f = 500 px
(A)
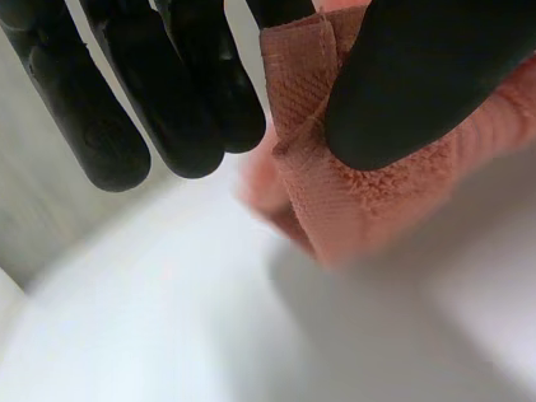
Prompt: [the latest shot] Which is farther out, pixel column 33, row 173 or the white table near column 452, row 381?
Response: pixel column 33, row 173

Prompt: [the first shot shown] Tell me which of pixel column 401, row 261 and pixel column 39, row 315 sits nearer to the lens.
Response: pixel column 401, row 261

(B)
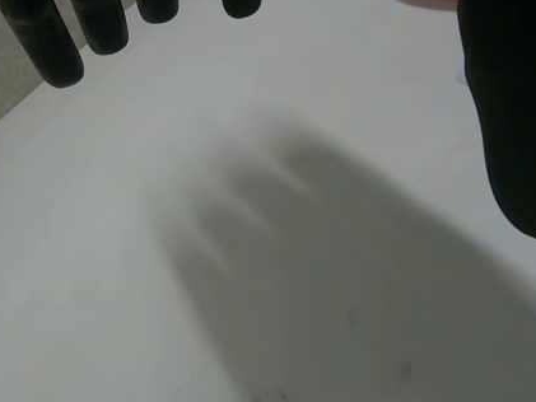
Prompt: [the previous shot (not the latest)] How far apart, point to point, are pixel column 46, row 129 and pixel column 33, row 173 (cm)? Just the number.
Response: 5.8

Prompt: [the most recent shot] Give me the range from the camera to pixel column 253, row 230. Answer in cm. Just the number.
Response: 21.6

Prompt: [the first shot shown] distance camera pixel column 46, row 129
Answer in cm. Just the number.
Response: 58.2

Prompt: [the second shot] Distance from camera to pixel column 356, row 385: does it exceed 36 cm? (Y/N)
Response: N

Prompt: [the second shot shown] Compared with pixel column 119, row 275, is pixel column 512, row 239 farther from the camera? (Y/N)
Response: N

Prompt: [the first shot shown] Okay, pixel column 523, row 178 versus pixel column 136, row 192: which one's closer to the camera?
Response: pixel column 523, row 178

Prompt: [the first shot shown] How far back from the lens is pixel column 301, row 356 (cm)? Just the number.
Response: 22.0

